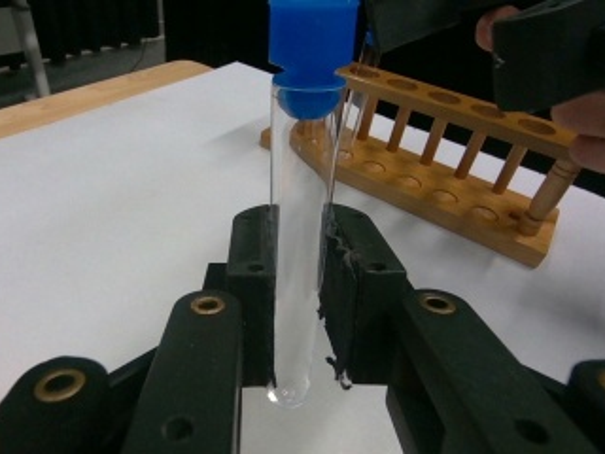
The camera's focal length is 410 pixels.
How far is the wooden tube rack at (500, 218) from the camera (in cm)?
28.6
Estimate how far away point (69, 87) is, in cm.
187.7
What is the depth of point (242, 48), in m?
1.224
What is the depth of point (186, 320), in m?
0.069
